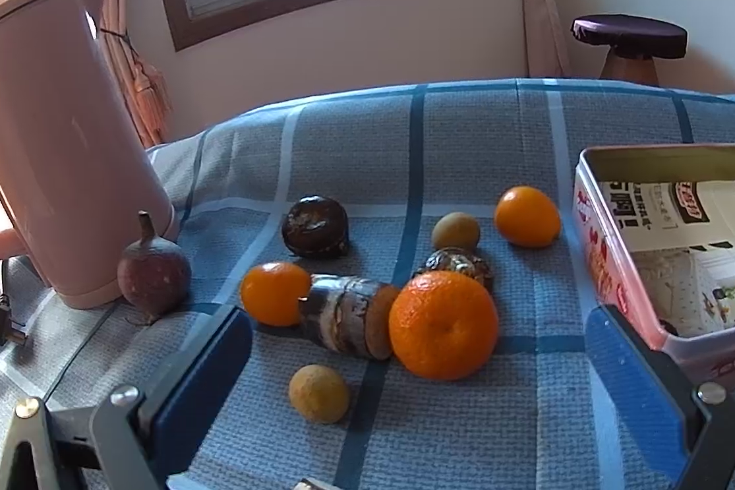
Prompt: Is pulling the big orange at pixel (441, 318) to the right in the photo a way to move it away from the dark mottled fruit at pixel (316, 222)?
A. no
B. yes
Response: B

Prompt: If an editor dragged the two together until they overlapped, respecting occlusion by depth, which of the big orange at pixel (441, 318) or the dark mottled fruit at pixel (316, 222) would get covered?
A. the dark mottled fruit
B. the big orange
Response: A

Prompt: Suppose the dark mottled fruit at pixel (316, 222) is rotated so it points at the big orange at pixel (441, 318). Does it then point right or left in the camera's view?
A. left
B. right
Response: B

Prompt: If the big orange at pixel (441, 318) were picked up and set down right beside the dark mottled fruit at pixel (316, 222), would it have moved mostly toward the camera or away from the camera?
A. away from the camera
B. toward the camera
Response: A

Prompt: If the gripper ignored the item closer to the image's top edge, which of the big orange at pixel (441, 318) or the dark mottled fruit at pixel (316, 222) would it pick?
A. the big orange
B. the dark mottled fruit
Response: A

